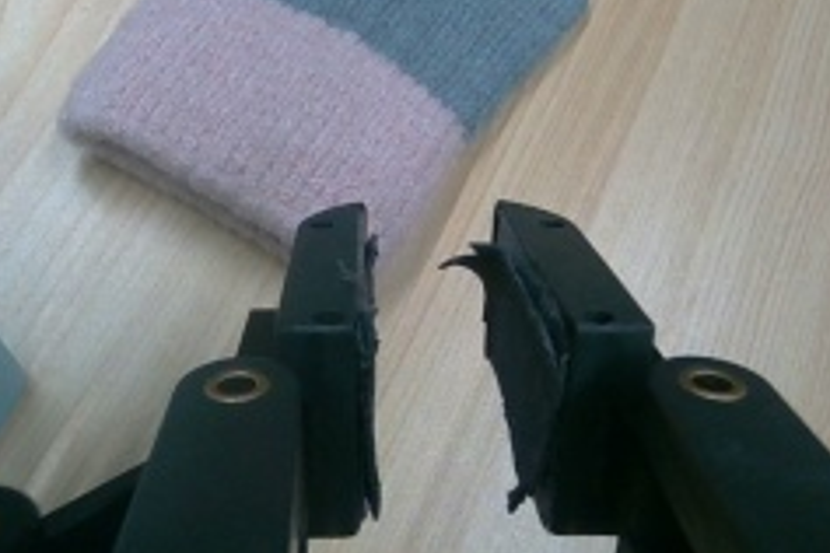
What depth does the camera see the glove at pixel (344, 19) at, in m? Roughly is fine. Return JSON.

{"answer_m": 0.18}

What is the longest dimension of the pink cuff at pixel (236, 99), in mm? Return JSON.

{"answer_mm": 81}

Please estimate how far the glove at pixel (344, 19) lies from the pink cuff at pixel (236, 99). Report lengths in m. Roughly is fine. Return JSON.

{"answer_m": 0.04}

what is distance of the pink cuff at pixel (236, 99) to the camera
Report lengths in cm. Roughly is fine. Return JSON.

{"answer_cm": 17}

